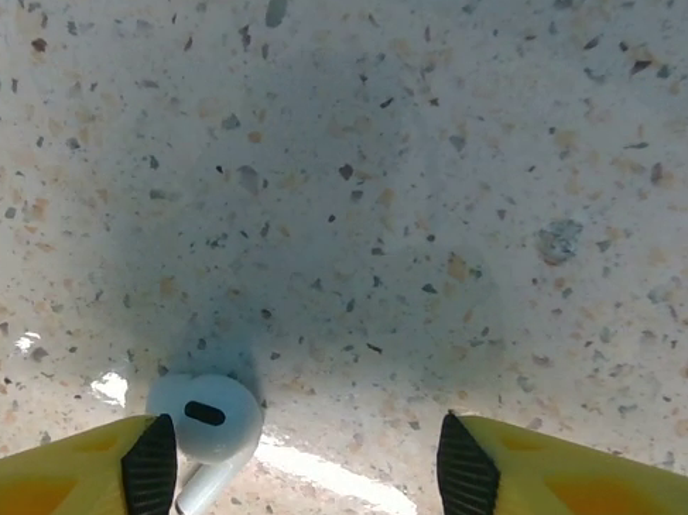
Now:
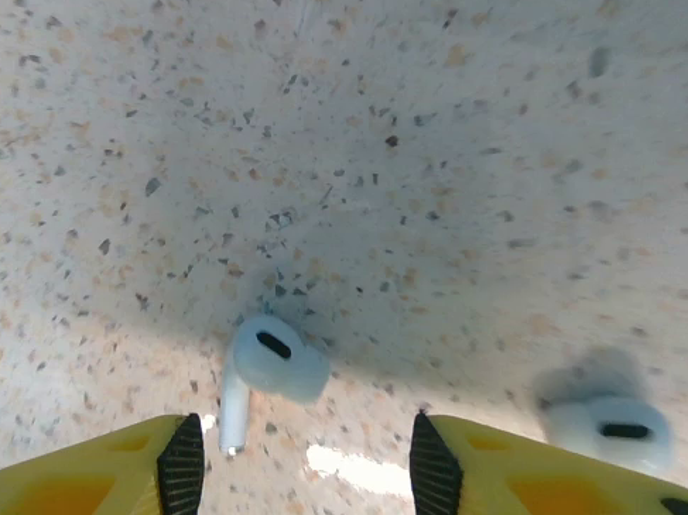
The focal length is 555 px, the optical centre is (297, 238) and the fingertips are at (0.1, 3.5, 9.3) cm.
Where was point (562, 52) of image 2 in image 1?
out of view
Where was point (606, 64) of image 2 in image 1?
[285, 15]
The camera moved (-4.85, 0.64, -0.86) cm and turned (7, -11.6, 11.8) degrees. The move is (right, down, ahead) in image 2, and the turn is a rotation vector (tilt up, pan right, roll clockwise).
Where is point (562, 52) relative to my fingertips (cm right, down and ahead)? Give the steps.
In image 1: out of view, so can't triangulate
Estimated depth ≈ 10.6 cm
Right of the camera = (x - centre x) · depth / focal length = (562 - 297) · 10.6 / 555 = 5.1 cm
Down from the camera = (y - centre y) · depth / focal length = (52 - 238) · 10.6 / 555 = -3.6 cm
From the fingertips = (right, down, depth) - fingertips = (5.1, -3.6, 10.6) - (0.1, 3.5, 9.3) = (5.0, -7.1, 1.3) cm
If I closed now, would that point be between the fingertips? no
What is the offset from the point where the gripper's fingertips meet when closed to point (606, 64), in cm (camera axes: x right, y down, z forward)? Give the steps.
In image 1: (285, 15)
Lens distortion: small
Without the rotation = (285, 15) rotated by (-7, 11.6, -11.8) degrees = (358, 84)
Shift in x = 358 - 606 = -248 px
Pixels from centre = 358 - 297 = 61 px
Depth = (focal length · move right - pixels from centre · move ahead) / shift = (555 · (-4.85) - 61 · (-0.86)) / (-248) = (-2691.75 - (-52.46)) / (-248) = -2639.29 / (-248) = 10.6 cm
Right of the camera = (x - centre x) · depth / focal length = (606 - 297) · 10.6 / 555 = 5.9 cm
Down from the camera = (y - centre y) · depth / focal length = (64 - 238) · 10.6 / 555 = -3.3 cm
From the fingertips = (right, down, depth) - fingertips = (5.9, -3.3, 10.6) - (0.1, 3.5, 9.3) = (5.8, -6.8, 1.3) cm
If I closed now, would that point be between the fingertips? no
